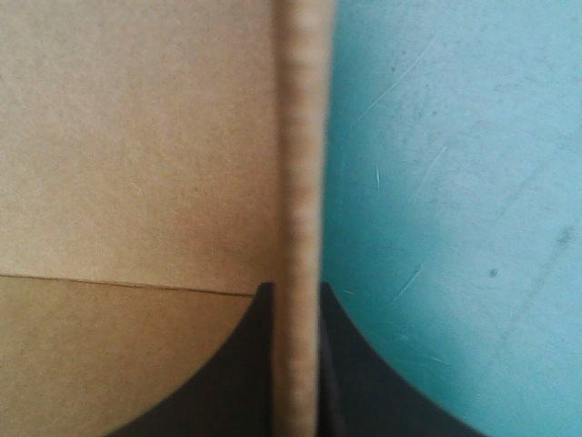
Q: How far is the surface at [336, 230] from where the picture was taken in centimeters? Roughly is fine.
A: 25
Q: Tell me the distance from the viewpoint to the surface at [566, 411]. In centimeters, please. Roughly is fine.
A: 23
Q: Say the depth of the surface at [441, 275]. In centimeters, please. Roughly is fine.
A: 24
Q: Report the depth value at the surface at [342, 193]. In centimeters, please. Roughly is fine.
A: 25
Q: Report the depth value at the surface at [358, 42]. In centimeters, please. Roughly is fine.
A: 24
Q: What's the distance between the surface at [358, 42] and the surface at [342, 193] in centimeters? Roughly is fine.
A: 8
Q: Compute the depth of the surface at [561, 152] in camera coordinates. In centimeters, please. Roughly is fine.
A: 22
